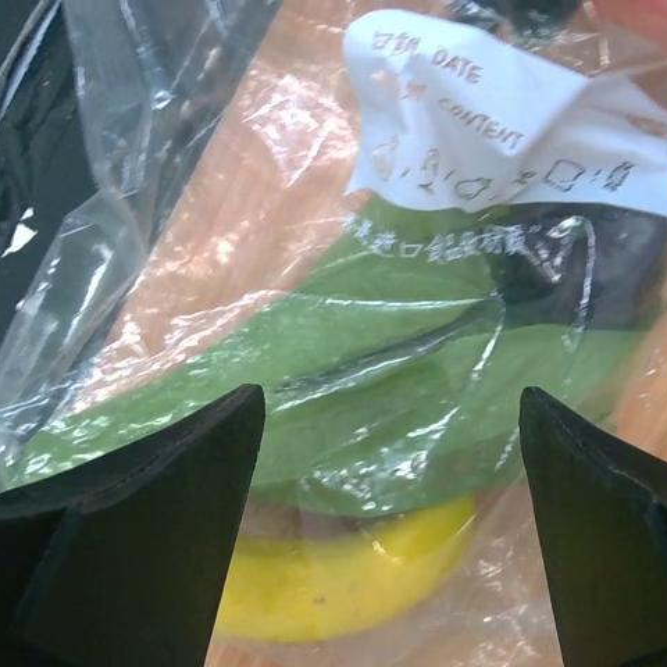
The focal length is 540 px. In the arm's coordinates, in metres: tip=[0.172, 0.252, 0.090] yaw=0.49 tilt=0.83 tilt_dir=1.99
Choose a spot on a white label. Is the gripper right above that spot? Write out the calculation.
White label: at (477, 124)
Where the gripper would land: (385, 382)
Gap right in the image ≈ 0.022 m
Gap up in the image ≈ 0.073 m
Image right, in the arm's axes = (cos(yaw), sin(yaw)) = (cos(0.49), sin(0.49)) = (0.882, 0.471)
Image up, in the arm's axes = (-sin(yaw), cos(yaw)) = (-0.471, 0.882)
Move = gap right * image right + gap up * image up = 0.022 * (0.882, 0.471) + 0.073 * (-0.471, 0.882) = (-0.015, 0.075) m
Target = tip + move = (0.172, 0.252) + (-0.015, 0.075) = (0.157, 0.327) m
Distance to move = sqrt((-0.015)^2 + 0.075^2) = 0.076 m
Lined up (within 0.02 m)? 0.076 >= 0.02, so no
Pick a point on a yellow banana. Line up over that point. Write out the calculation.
Yellow banana: at (292, 591)
Where the gripper would land: (385, 382)
Gap right in the image ≈ -0.033 m
Gap up in the image ≈ -0.073 m
Image right, in the arm's axes = (cos(yaw), sin(yaw)) = (cos(0.49), sin(0.49)) = (0.882, 0.471)
Image up, in the arm's axes = (-sin(yaw), cos(yaw)) = (-0.471, 0.882)
Move = gap right * image right + gap up * image up = -0.033 * (0.882, 0.471) + (-0.073) * (-0.471, 0.882) = (0.005, -0.080) m
Target = tip + move = (0.172, 0.252) + (0.005, -0.080) = (0.177, 0.172) m
Distance to move = sqrt(0.005^2 + (-0.080)^2) = 0.080 m
Lined up before moving (within 0.02 m)? 0.080 >= 0.02, so no
